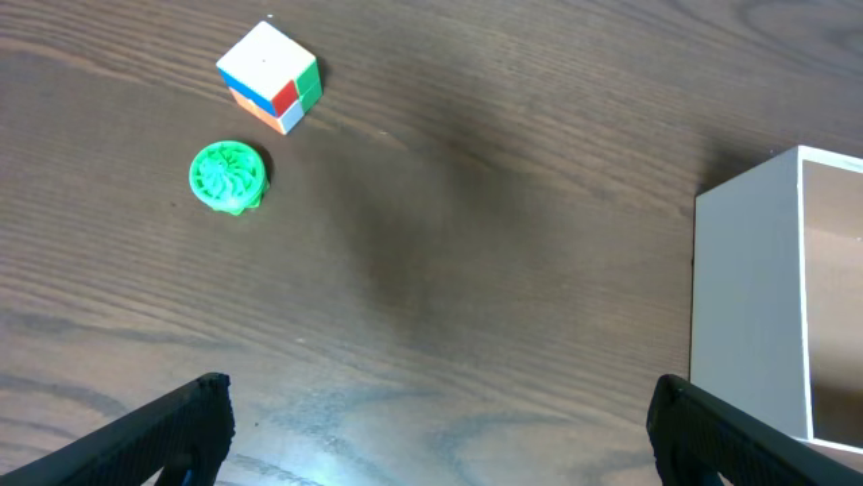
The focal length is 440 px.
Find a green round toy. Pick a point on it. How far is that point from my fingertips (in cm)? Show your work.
Where the fingertips would meet: at (430, 399), depth ≈ 9.5 cm
Green round toy: at (229, 182), depth ≈ 31.4 cm
Forward = object depth - fingertip depth = 31.4 - 9.5 = 21.9 cm
Right of the fingertips ≈ -14.6 cm
Down from the fingertips ≈ -7.8 cm
Distance = √(forward² + right² + down²) = √(21.9² + (-14.6)² + (-7.8)²) = 27.5 cm
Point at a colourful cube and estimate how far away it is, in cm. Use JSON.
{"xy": [267, 68], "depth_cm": 31.1}
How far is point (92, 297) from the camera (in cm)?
30.7
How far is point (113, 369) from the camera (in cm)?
29.8
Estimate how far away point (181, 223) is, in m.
0.33
